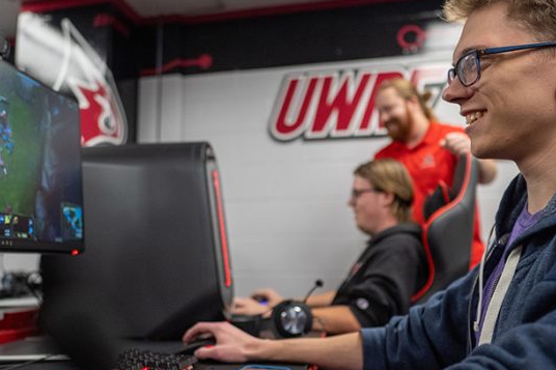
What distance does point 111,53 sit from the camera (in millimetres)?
3460

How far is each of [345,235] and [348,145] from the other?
0.58m

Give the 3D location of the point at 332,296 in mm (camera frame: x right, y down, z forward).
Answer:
(231, 483, 2390)

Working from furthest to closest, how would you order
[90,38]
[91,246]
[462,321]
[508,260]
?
[90,38]
[91,246]
[462,321]
[508,260]

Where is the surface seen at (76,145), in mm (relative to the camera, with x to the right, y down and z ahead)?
(-431, -84, 1133)

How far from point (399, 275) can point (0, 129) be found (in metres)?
1.23

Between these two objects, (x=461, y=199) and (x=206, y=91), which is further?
(x=206, y=91)

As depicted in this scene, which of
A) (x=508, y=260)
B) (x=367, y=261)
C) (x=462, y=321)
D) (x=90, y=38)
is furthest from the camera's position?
(x=90, y=38)

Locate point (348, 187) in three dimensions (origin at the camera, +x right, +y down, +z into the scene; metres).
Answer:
(0.44, 0.01, 3.53)

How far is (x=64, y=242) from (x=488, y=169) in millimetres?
2539

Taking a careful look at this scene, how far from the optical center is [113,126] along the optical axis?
11.5 ft

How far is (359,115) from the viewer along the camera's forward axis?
3.53 metres

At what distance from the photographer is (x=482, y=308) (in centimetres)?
85

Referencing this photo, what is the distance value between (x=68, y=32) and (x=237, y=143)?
4.31ft

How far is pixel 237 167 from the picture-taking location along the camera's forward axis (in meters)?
3.67

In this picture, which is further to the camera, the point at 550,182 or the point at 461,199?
the point at 461,199

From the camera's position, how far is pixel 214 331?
40.5 inches

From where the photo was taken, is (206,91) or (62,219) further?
(206,91)

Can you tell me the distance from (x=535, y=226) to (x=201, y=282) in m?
0.71

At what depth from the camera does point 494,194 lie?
10.9 feet

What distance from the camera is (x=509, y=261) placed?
76 centimetres

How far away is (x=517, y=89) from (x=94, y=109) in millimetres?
3037

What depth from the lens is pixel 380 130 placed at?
3501 millimetres
